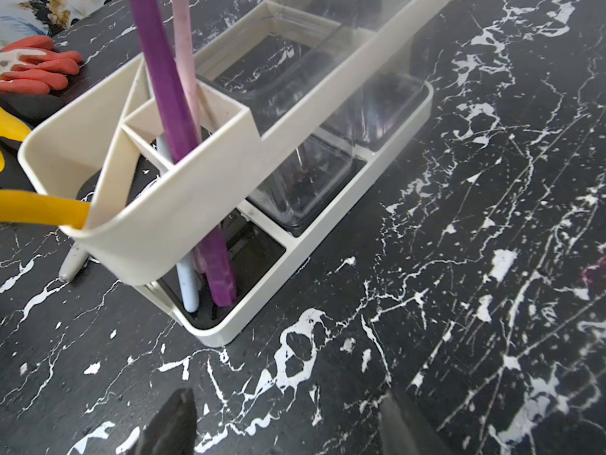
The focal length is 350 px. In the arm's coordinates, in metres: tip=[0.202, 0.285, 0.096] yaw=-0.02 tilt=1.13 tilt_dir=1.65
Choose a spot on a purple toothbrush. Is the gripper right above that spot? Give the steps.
Purple toothbrush: pixel (165, 82)
Going straight down, the gripper lands at: (325, 441)
Offset right in the picture ~ -0.037 m
Offset up in the picture ~ 0.088 m
Picture right, in the arm's axes = (cos(yaw), sin(yaw)) = (cos(-0.02), sin(-0.02)) = (1.000, -0.020)
Picture up, in the arm's axes = (-sin(yaw), cos(yaw)) = (0.020, 1.000)
Move = offset right * picture right + offset up * picture up = -0.037 * (1.000, -0.020) + 0.088 * (0.020, 1.000) = (-0.035, 0.089) m
Target = tip + move = (0.202, 0.285) + (-0.035, 0.089) = (0.167, 0.374) m
Length of the move = sqrt((-0.035)**2 + 0.089**2) = 0.096 m
Lined up (within 0.02 m)? 0.096 >= 0.02, so no
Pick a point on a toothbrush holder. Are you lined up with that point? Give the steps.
Toothbrush holder: pixel (348, 55)
Going straight down, the gripper lands at: (325, 441)
Offset right in the picture ~ 0.029 m
Offset up in the picture ~ 0.131 m
Picture right, in the arm's axes = (cos(yaw), sin(yaw)) = (cos(-0.02), sin(-0.02)) = (1.000, -0.020)
Picture up, in the arm's axes = (-sin(yaw), cos(yaw)) = (0.020, 1.000)
Move = offset right * picture right + offset up * picture up = 0.029 * (1.000, -0.020) + 0.131 * (0.020, 1.000) = (0.032, 0.130) m
Target = tip + move = (0.202, 0.285) + (0.032, 0.130) = (0.234, 0.415) m
Length of the move = sqrt(0.032**2 + 0.130**2) = 0.134 m
Lined up (within 0.02 m)? 0.134 >= 0.02, so no
